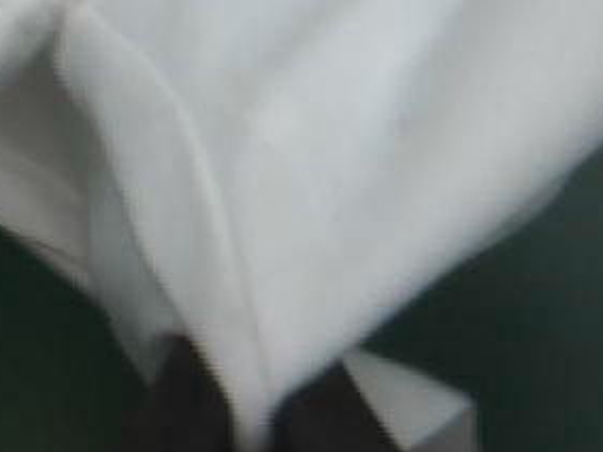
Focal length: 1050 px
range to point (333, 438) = 9.2 centimetres
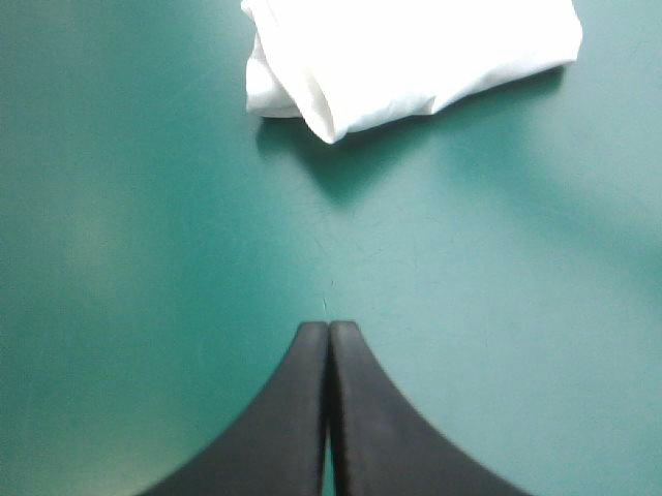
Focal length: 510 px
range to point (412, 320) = 31.5 centimetres
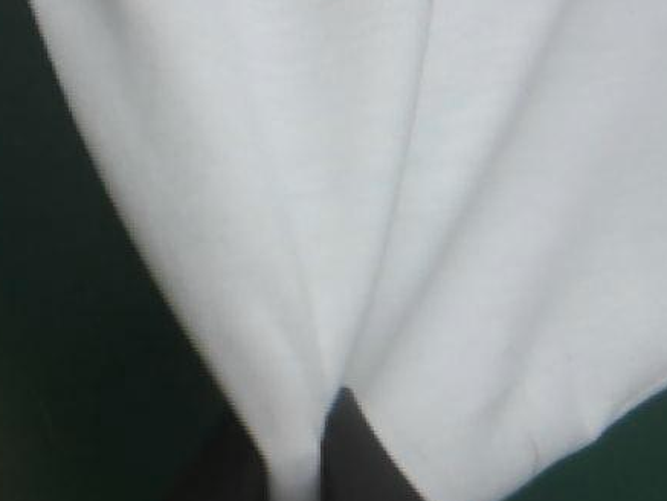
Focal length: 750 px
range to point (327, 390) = 11.1 centimetres
